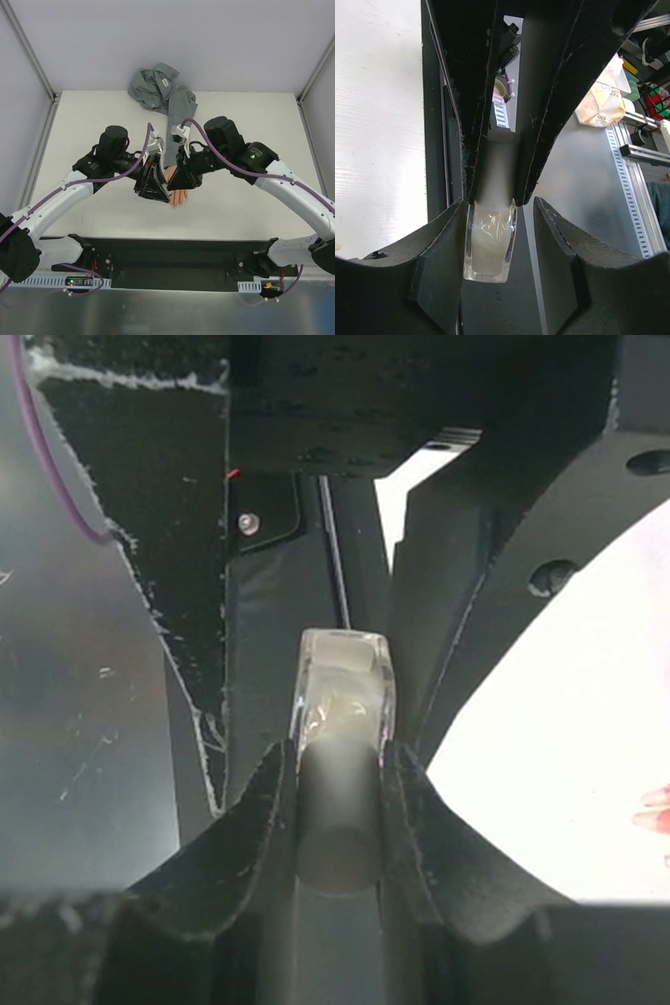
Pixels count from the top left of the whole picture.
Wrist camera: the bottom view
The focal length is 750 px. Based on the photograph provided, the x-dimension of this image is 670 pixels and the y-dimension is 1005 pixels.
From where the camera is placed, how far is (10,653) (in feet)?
1.89

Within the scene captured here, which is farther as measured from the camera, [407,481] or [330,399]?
[407,481]

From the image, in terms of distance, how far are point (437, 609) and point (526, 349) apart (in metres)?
0.06

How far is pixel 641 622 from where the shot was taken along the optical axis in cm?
38.1

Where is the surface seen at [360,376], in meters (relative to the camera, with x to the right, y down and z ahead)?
(0.004, -0.042, 0.106)

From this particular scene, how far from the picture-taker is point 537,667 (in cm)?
40.1

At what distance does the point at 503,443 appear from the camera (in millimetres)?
117

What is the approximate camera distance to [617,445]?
92mm

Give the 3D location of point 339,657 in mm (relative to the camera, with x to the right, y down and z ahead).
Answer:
(1, -3, 160)

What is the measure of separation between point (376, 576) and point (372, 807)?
34.0 centimetres

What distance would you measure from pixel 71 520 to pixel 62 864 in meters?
0.25

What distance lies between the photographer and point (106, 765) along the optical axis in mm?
516

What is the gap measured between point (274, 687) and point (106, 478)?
370mm

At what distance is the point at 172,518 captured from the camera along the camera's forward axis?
4.28 inches

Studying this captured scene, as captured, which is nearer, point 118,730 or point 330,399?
point 330,399

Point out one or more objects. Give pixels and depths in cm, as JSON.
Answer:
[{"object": "nails", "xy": [665, 821], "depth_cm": 35.5}, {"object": "grey cap", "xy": [343, 828], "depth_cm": 12.1}]

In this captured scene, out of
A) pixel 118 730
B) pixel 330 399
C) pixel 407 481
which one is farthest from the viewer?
pixel 118 730

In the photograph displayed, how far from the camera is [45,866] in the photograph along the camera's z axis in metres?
0.52
